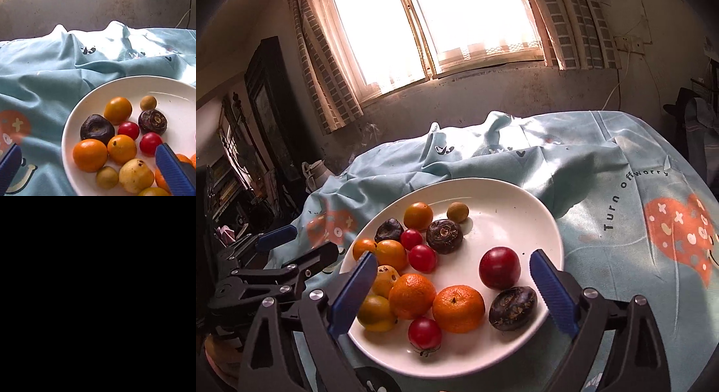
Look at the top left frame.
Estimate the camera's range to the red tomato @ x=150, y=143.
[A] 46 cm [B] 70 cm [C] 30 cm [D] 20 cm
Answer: [D]
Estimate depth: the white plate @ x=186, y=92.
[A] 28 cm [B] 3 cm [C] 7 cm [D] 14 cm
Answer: [A]
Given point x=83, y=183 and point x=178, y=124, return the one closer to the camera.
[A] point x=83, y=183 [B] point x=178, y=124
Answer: [A]
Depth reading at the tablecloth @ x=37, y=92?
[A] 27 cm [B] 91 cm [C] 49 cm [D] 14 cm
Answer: [A]
